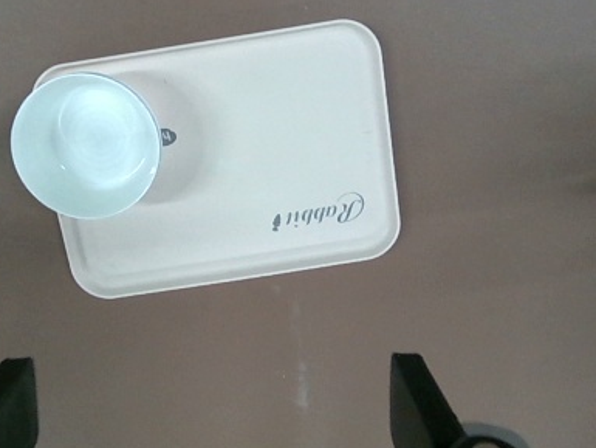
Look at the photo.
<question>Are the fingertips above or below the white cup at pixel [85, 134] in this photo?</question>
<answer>Below</answer>
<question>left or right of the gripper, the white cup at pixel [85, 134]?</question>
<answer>Left</answer>
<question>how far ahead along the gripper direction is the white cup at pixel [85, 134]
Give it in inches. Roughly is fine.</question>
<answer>Approx. 14 inches</answer>
